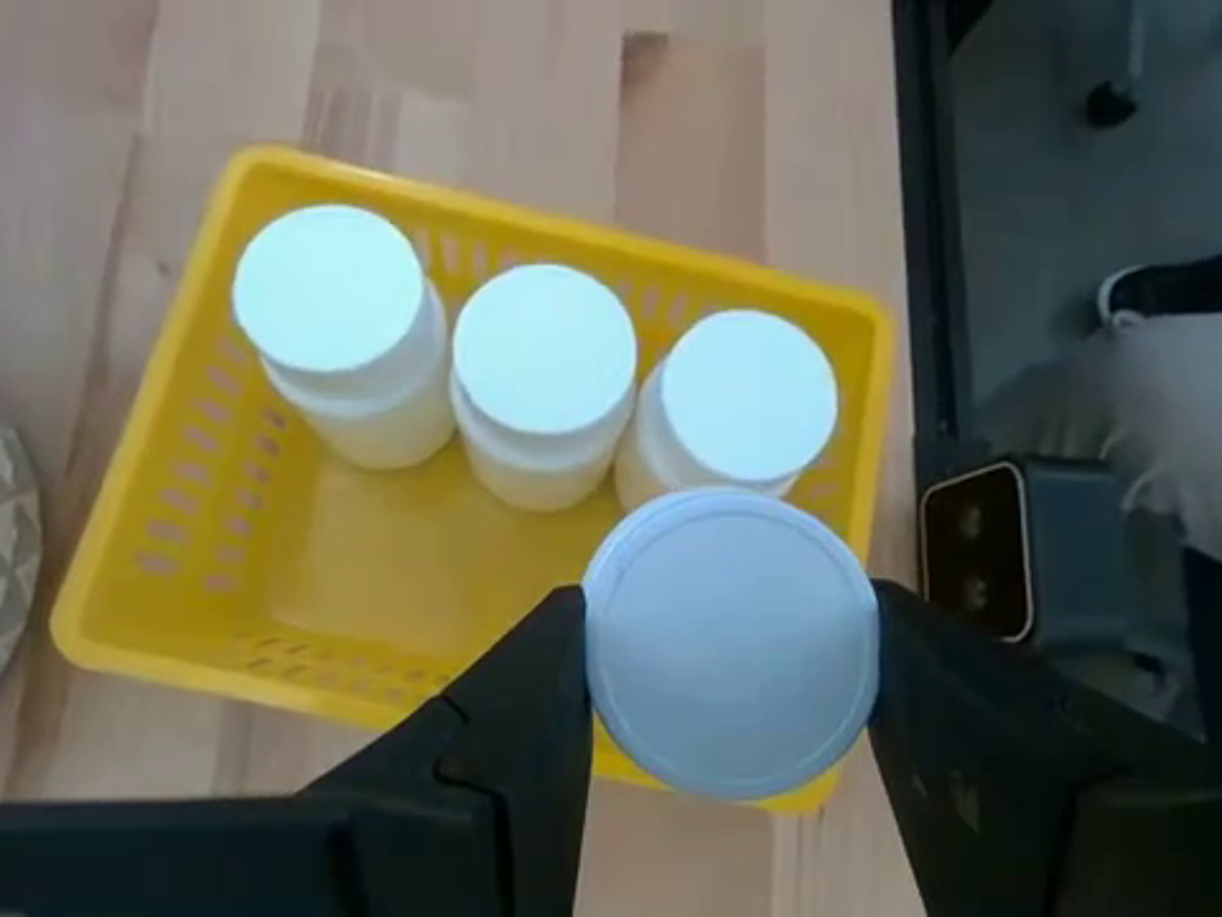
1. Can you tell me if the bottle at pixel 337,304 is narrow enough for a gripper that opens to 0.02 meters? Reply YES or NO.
NO
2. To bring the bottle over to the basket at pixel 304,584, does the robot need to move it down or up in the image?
down
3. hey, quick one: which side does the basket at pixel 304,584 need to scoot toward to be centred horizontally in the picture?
right
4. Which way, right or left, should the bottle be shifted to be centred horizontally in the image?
right
